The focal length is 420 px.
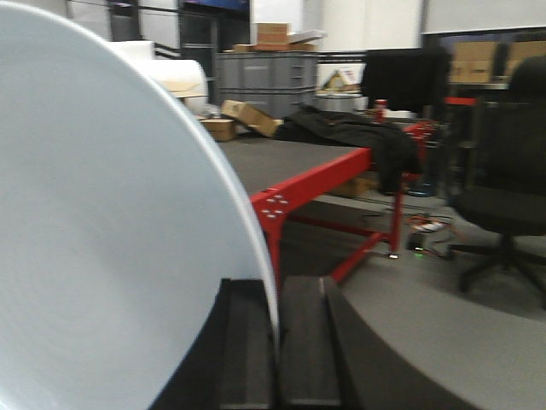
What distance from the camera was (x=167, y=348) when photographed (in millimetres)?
141

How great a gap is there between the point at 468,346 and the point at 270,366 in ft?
6.455

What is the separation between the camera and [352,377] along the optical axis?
72 mm

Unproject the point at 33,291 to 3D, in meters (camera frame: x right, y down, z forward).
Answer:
(-0.087, 0.037, 0.154)

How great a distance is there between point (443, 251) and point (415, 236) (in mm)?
203

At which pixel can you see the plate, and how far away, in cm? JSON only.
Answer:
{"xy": [102, 240], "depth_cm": 14.5}

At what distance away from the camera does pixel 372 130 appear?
1987mm

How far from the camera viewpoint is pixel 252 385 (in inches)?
3.05

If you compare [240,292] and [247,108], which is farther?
[247,108]

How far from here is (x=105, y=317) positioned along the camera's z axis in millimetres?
148

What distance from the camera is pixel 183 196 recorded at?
129 mm

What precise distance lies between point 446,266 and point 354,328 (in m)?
2.548

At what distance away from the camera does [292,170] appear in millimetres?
1515

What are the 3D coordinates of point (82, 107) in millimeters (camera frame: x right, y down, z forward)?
(-61, -27, 136)

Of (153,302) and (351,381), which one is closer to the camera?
(351,381)

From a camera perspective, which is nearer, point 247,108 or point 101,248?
point 101,248

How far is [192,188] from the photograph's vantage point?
4.97 inches

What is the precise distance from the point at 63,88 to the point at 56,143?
19 mm
